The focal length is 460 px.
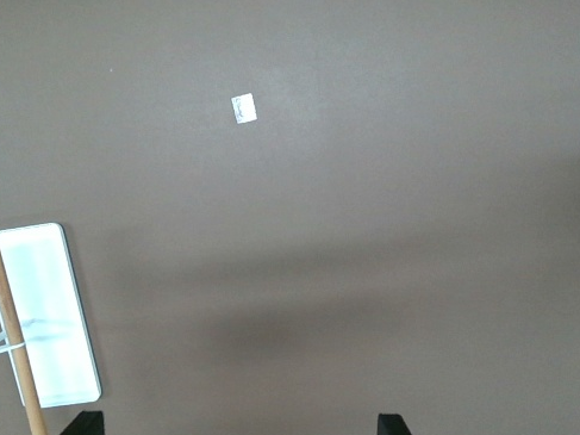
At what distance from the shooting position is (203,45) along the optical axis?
0.538 metres

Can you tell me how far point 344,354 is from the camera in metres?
0.582

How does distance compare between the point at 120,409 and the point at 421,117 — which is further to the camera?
the point at 120,409

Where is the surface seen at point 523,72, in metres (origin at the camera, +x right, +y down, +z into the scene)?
(0.266, -0.165, 0.546)

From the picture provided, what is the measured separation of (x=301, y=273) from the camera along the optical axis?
0.570 meters

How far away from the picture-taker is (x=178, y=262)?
0.566 metres

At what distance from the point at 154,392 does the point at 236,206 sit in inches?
10.59

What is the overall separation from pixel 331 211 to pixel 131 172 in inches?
9.67

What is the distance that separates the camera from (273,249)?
56.6cm

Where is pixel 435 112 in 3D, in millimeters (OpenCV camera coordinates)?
(168, -121, 550)

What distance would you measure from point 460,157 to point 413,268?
14.2cm

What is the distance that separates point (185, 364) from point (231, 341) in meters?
0.069

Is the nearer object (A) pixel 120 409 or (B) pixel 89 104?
(B) pixel 89 104

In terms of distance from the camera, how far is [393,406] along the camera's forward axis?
0.590 meters

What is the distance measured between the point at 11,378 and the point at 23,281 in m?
0.138

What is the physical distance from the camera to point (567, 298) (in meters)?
0.576

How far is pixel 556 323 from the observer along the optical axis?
0.580m

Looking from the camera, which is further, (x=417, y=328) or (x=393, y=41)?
(x=417, y=328)

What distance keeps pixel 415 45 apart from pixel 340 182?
17.5cm

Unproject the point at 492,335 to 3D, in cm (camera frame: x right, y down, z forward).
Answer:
(25.5, 14.9, 58.1)

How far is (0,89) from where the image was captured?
54.1cm
